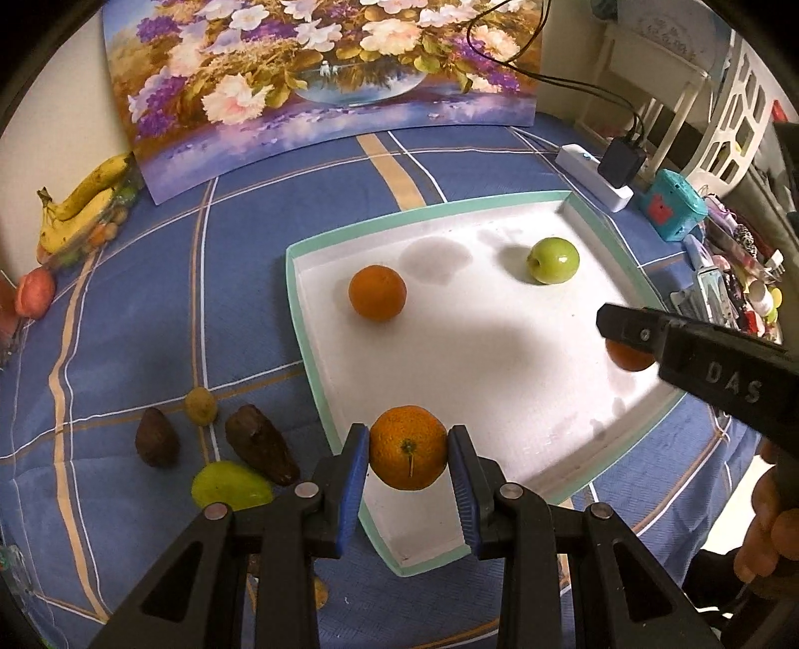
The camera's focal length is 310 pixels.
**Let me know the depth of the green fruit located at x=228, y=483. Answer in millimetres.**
about 140mm

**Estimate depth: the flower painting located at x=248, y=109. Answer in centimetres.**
about 24.4cm

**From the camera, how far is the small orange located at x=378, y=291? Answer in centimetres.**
about 19.2cm

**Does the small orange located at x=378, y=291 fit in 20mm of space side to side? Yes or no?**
no

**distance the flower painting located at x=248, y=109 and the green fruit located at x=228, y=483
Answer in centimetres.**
about 38.7cm

